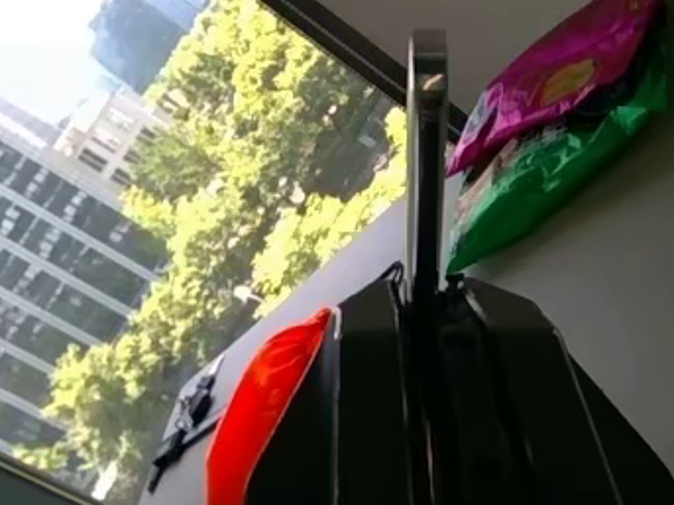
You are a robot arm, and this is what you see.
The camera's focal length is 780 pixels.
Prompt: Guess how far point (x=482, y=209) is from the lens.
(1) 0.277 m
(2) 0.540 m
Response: 2

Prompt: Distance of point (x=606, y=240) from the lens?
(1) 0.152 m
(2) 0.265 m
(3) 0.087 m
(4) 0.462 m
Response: 4

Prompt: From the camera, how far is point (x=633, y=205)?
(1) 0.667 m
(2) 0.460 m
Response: 2

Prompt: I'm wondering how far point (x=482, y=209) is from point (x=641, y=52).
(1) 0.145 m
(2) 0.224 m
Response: 1

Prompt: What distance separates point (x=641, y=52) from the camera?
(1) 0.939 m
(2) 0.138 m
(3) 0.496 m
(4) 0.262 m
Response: 3

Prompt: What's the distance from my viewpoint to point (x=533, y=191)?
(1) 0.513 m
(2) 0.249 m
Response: 1

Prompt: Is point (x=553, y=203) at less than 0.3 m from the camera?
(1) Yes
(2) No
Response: 2

